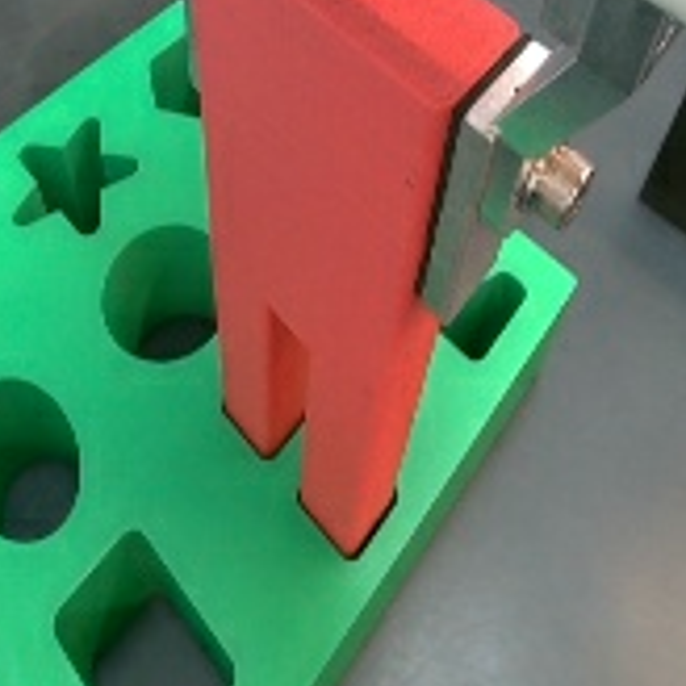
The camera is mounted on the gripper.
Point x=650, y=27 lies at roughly 3.2 in from the camera.
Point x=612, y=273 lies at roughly 13.3 in from the camera.
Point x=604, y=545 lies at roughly 10.9 in from the camera.
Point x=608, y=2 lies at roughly 3.3 in from the camera.
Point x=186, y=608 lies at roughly 8.8 in from the camera.
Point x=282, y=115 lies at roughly 5.1 in from the camera.
